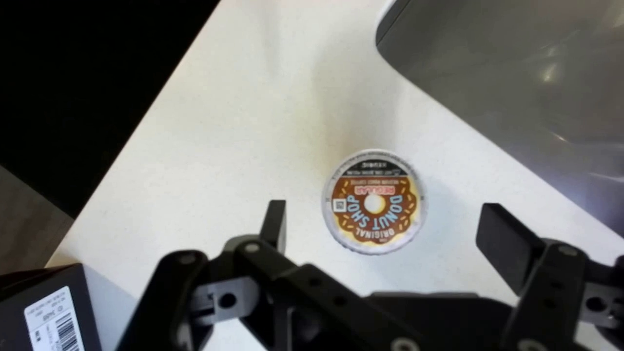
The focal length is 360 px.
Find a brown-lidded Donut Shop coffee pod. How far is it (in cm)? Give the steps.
Location: (373, 193)
Endpoints: (350, 156), (396, 249)
Apparent size = sqrt((396 - 350)^2 + (249 - 156)^2) = 104 px
True size ≈ 4.8 cm
Depth = focal length * true size / apparent size = 360 * 4.8 / 104 = 16.6 cm
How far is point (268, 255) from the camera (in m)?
0.111
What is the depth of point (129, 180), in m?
0.220
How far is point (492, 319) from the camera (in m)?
0.087
